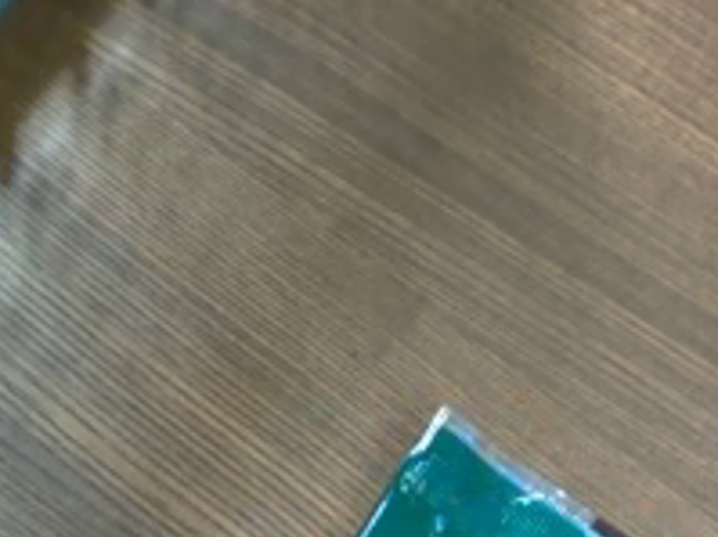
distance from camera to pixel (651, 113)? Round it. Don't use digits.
Thirty-nine centimetres
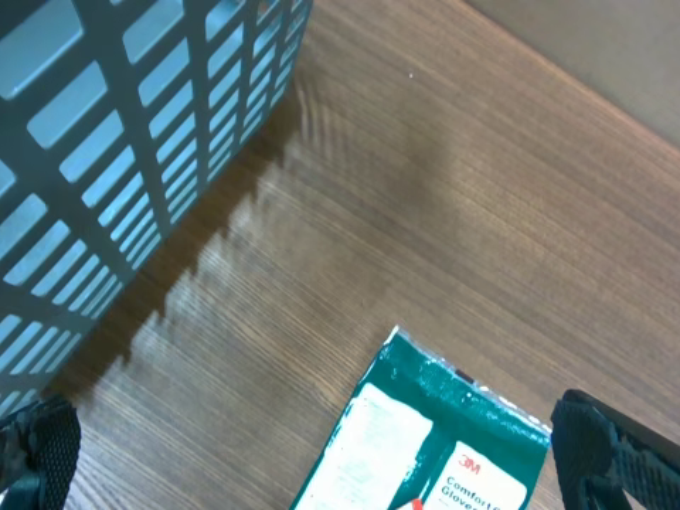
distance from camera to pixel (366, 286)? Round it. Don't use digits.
Thirty-five centimetres
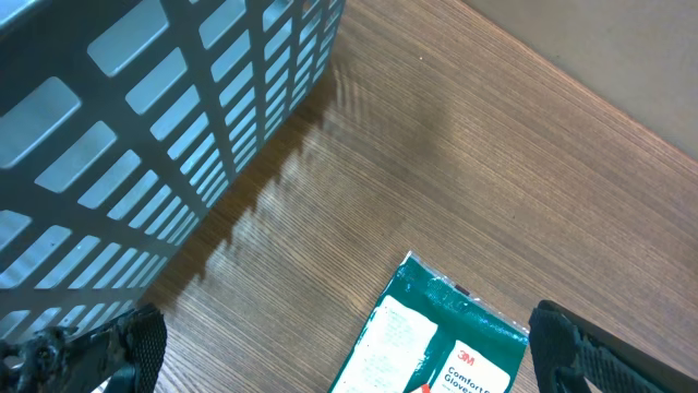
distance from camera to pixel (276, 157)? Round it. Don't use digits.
Thirty-five centimetres
